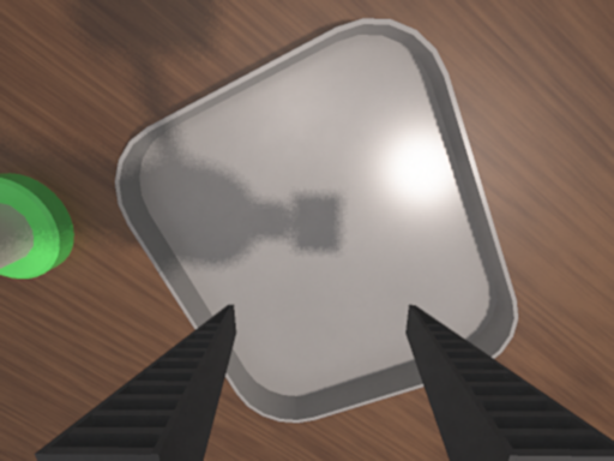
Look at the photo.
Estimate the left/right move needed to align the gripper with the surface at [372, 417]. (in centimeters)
For the surface at [372, 417]: 6.0 centimeters to the right.
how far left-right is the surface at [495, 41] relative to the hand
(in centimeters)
About 12.3 centimeters to the right.
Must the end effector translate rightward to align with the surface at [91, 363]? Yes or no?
no
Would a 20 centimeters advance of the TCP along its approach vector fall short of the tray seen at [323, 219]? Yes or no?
no
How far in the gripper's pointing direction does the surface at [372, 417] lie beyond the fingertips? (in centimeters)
Approx. 10.7 centimeters.
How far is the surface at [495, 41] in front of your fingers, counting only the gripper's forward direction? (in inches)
4.4 inches along the approach axis.
